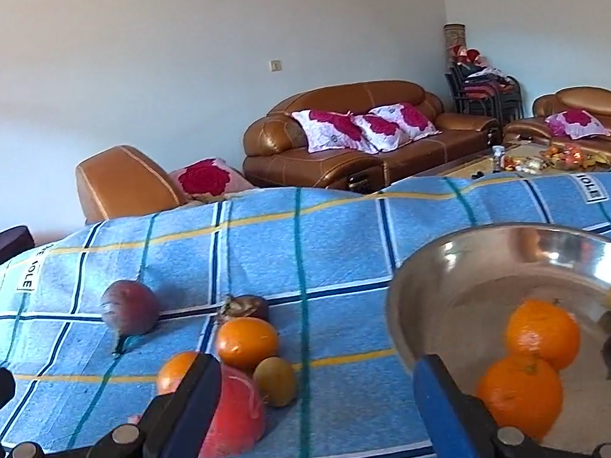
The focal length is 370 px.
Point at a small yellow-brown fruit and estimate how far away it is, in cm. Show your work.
Location: (275, 378)
Opposite edges: (266, 359), (288, 404)
Apparent span = √((288 - 266)² + (404 - 359)²) = 50 px
Real span ≈ 3.0 cm
Distance = focal length · real span / apparent span = 370 · 3.0 / 50 = 22.2 cm
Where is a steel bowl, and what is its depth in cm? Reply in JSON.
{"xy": [454, 296], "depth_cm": 26.9}
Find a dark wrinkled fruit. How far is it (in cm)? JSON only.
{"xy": [128, 305], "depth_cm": 27.1}
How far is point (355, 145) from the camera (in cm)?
232.4
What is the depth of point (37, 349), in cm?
27.9
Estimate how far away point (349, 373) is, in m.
0.230
